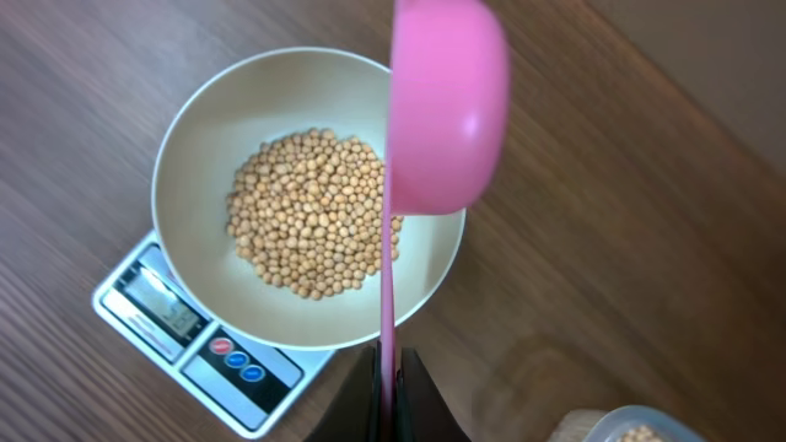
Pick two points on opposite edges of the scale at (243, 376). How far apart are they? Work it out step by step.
Physical size ≈ 15.4 cm
Edge pixels: (123, 259), (295, 400)
Size in pixels = √((295 - 123)² + (400 - 259)²) = 222 px
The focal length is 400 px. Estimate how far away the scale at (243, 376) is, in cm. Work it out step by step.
Depth = focal length · physical size / size in pixels = 400 · 15.4 / 222 = 27.7 cm
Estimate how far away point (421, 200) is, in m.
0.117
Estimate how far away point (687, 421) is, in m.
0.341
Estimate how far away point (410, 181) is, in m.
0.110
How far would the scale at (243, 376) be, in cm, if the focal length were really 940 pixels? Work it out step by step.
Depth = focal length · physical size / size in pixels = 940 · 15.4 / 222 = 65.2 cm
